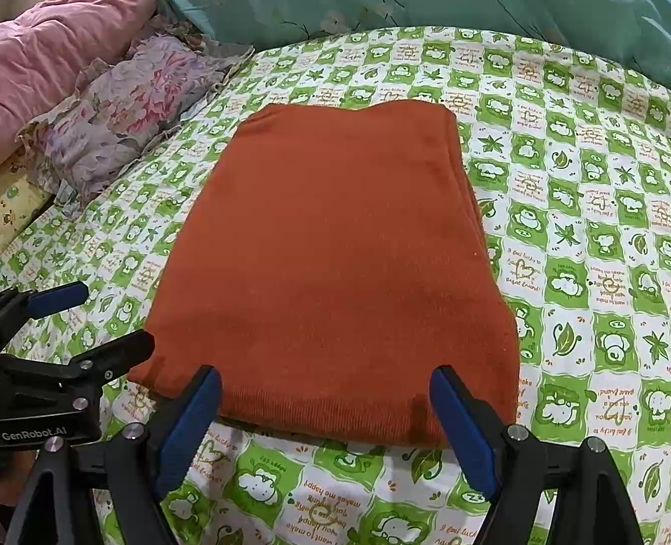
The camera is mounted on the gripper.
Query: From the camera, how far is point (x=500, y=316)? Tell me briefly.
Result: 13.8 cm or so.
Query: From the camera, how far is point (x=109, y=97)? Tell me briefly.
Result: 36.4 cm or so.
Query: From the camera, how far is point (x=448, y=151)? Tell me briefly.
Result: 20.3 cm or so.
